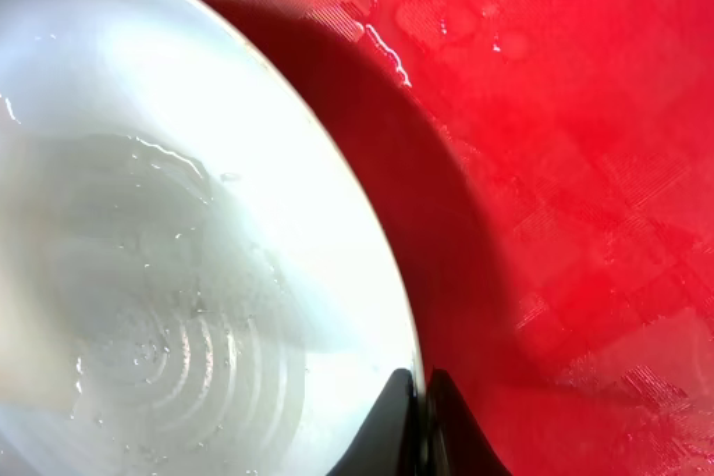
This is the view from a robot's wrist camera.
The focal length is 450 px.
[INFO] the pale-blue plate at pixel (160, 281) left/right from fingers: Left by 6.4cm.
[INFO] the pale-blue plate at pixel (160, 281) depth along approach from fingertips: 2.3cm.
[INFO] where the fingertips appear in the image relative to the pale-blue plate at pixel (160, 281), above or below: Below.
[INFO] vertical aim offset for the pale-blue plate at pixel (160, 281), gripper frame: Up by 1.2cm.
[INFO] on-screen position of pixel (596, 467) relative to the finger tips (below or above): Below.
